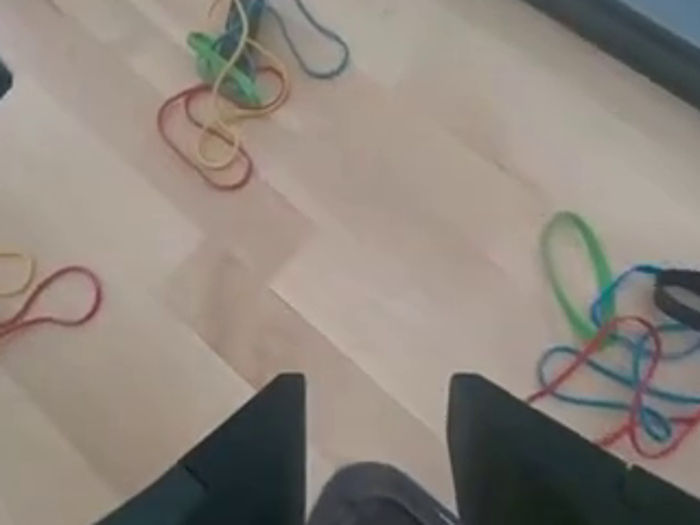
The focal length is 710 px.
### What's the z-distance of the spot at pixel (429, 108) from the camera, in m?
0.434 metres

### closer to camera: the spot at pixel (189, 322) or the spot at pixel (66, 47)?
The spot at pixel (189, 322)

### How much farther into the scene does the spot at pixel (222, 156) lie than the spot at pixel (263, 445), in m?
0.359 metres

